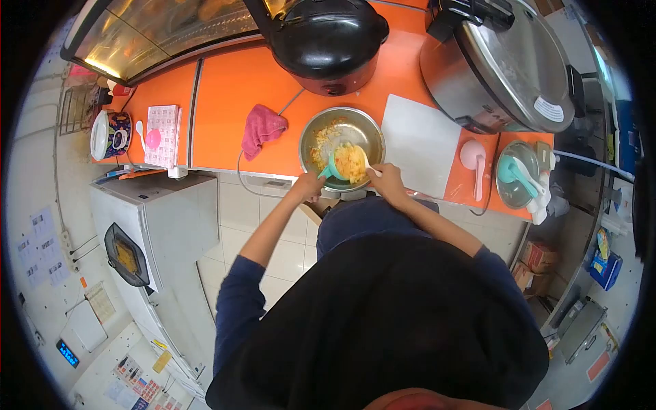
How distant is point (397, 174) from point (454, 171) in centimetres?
29.2

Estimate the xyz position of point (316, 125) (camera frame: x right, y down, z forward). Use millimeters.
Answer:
(-32, -244, 566)

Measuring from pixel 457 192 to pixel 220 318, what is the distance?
72.1 cm

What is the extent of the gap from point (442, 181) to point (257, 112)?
643 millimetres

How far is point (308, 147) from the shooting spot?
595 mm

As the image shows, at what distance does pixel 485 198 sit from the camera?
0.60 meters

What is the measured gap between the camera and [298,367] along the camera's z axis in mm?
241

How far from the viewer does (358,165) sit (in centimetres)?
58.2

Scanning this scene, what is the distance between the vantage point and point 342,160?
56.9cm

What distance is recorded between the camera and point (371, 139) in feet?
1.87

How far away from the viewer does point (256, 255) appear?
39.5 centimetres

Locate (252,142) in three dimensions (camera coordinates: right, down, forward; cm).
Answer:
(-24.2, -22.0, 62.1)

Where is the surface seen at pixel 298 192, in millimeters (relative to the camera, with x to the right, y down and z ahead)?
(-63, -39, 445)

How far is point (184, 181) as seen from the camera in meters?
1.36

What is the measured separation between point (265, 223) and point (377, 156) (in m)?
0.35

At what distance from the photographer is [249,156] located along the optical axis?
65.0cm

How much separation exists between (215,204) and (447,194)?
1673 mm

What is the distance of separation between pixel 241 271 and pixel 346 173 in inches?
14.71
